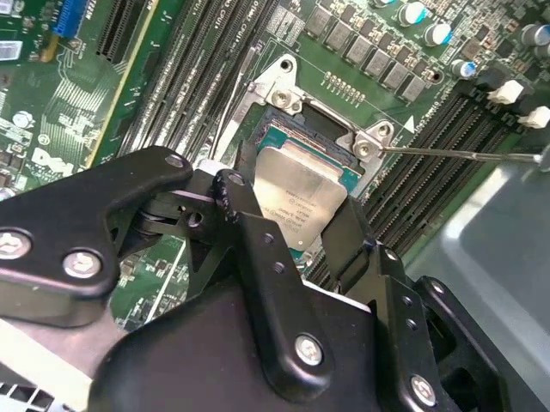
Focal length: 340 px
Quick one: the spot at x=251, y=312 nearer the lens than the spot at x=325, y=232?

Yes

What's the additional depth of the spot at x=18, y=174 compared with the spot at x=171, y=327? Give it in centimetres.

11.0

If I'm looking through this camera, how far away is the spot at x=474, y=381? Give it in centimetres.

8.9

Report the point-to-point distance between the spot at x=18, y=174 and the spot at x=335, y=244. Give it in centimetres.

16.1

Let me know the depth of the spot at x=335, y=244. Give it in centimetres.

14.1

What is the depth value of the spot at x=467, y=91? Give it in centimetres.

14.9

